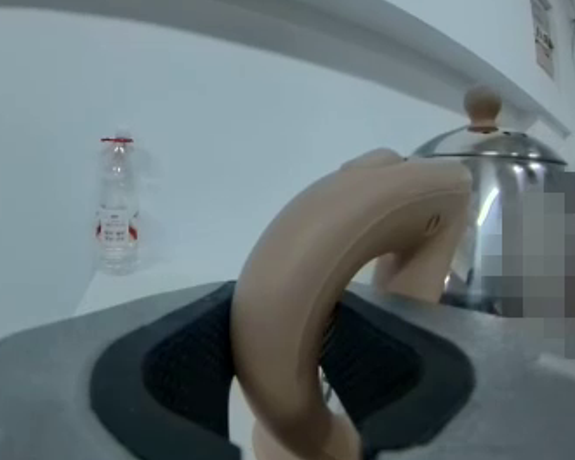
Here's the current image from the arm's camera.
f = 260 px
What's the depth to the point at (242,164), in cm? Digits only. 59.7
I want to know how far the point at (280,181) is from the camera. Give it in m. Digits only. 0.648
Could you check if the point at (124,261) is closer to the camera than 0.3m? No.
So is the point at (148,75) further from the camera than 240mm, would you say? Yes.
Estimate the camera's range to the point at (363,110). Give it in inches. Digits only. 26.3
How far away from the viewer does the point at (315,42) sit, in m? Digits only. 0.551
